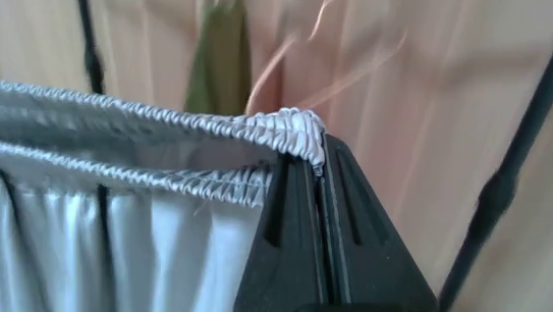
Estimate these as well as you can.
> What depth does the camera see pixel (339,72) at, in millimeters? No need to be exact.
Roughly 620 mm
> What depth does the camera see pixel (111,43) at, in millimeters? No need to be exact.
Roughly 824 mm
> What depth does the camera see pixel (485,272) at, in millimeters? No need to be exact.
Roughly 694 mm
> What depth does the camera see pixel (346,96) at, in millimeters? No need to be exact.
Roughly 636 mm
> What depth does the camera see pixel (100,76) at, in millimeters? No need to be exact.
Roughly 873 mm
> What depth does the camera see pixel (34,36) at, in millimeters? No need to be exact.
Roughly 910 mm
